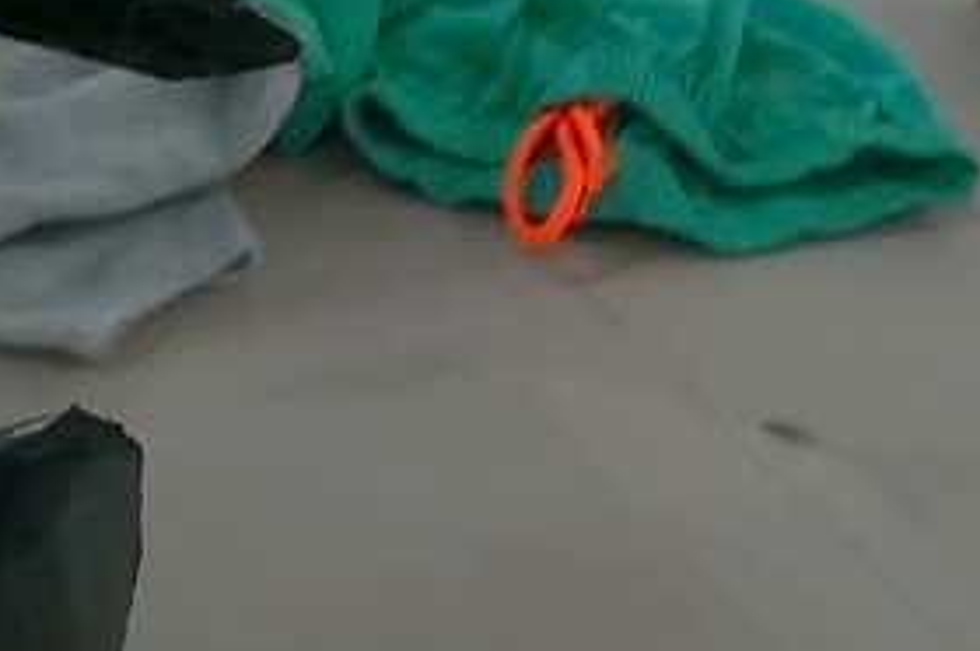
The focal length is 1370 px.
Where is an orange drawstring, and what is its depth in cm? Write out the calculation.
Location: (579, 124)
Endpoints: (505, 175), (610, 175)
Size in the image = 610 - 505 = 105 px
Physical size ≈ 3.3 cm
Depth = focal length · physical size / size in the image = 1370 · 3.3 / 105 = 43.1 cm
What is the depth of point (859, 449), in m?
0.34
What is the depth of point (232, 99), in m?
0.41
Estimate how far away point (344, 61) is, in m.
0.44
